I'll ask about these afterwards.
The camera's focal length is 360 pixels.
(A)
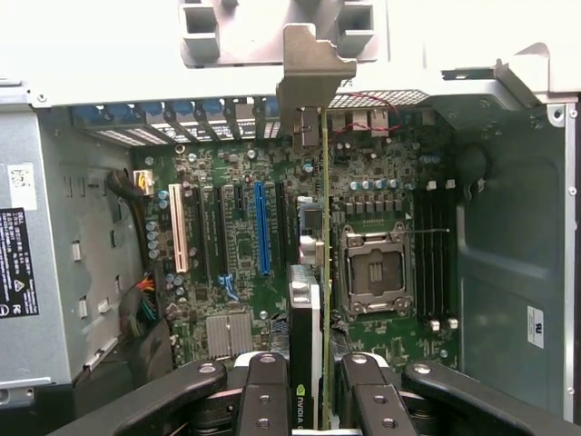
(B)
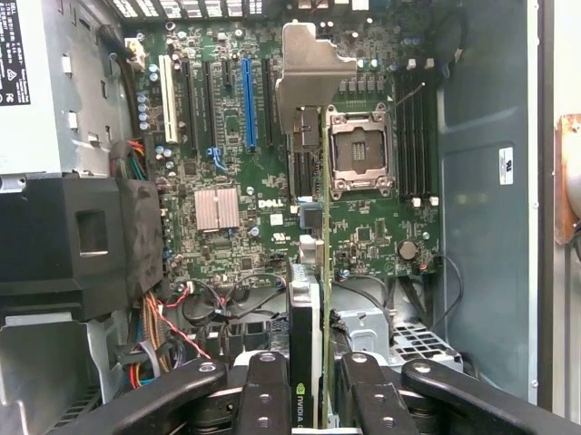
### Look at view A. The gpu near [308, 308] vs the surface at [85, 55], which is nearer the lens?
the gpu near [308, 308]

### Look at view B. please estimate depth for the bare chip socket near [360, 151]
39.0 centimeters

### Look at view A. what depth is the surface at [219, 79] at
20.5 centimeters

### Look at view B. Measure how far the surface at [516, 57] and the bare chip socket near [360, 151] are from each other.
16.1 centimeters

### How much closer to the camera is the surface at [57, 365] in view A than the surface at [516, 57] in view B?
5.3 centimeters

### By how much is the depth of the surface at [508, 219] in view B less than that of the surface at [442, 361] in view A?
10.5 centimeters

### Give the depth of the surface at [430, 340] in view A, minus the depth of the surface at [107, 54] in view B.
7.1 centimeters

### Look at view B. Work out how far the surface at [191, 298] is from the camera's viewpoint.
38.9 centimeters

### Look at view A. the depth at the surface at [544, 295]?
26.8 centimeters

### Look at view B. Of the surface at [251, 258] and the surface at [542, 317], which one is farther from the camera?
the surface at [251, 258]

